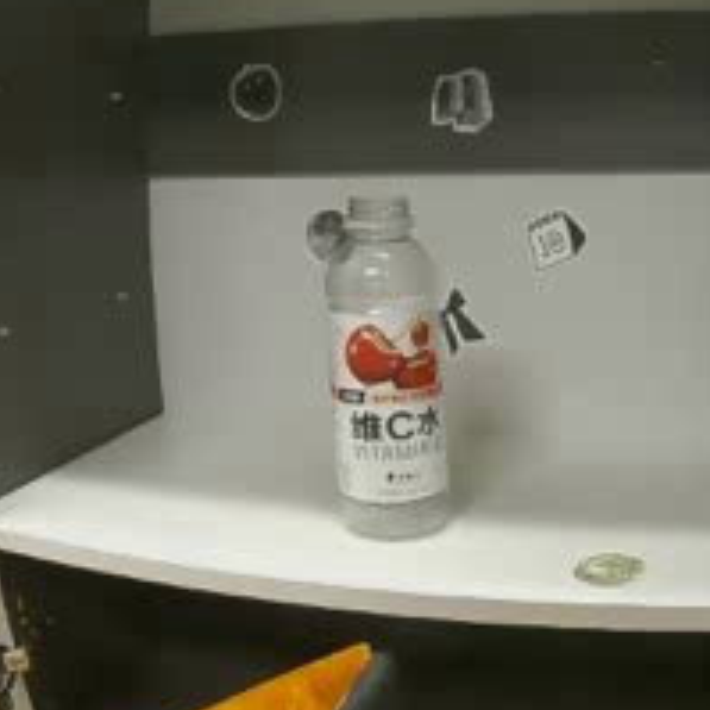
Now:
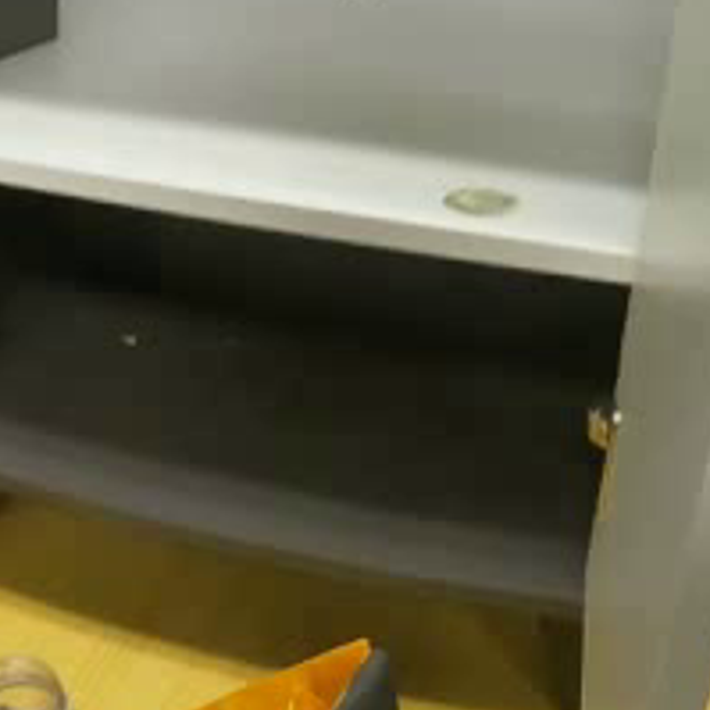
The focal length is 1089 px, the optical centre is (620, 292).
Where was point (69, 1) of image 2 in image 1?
[171, 385]
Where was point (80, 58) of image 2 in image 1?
[189, 443]
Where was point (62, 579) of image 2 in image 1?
out of view
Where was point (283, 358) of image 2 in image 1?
[434, 704]
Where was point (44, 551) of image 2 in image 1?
out of view
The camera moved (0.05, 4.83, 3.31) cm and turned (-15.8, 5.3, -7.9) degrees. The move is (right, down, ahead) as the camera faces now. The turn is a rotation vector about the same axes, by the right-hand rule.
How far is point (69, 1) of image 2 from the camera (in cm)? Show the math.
Match in image 1: (171, 385)
Lens distortion: too large to triangulate
Estimated depth ~ 61.1 cm
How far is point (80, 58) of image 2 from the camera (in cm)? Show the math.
Match in image 1: (189, 443)
Lens distortion: too large to triangulate
Estimated depth ~ 61.3 cm
